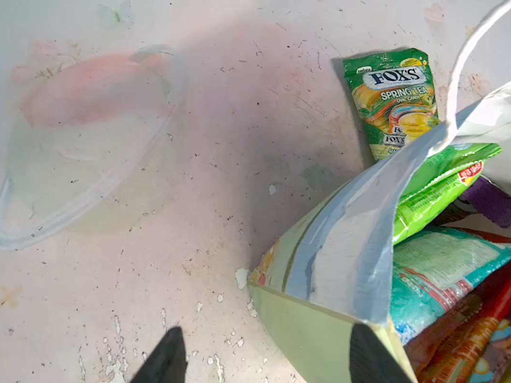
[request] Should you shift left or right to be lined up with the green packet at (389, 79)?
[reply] right
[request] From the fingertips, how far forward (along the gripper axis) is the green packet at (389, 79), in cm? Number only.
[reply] 36.0
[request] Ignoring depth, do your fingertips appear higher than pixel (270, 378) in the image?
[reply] yes
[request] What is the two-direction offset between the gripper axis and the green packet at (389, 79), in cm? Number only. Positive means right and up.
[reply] 16.2, -3.2
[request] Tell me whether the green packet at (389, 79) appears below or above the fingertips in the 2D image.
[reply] above
